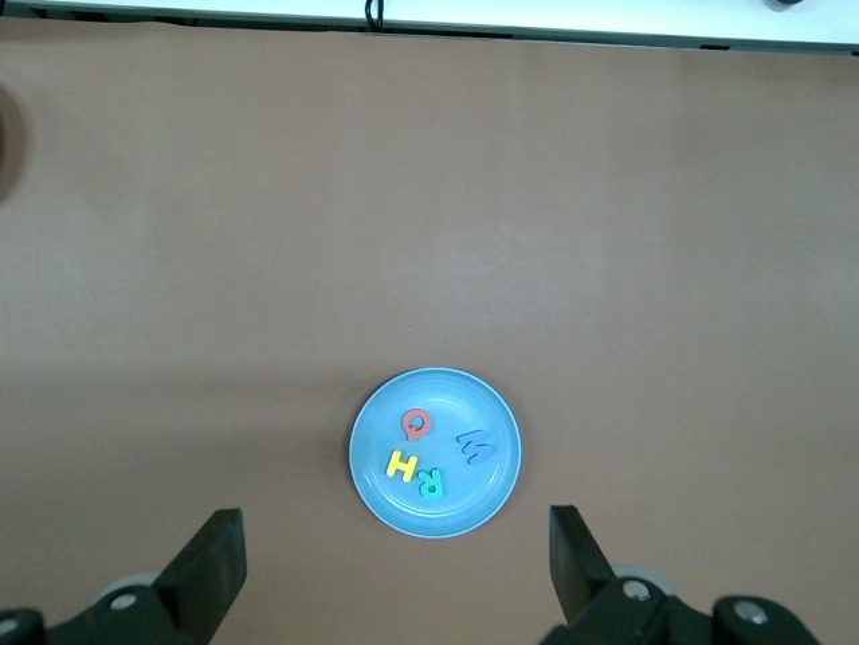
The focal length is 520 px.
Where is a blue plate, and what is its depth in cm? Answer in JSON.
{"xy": [434, 446], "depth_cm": 61.1}
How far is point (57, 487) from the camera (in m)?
0.60
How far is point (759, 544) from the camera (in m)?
0.63
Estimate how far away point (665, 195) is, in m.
0.62
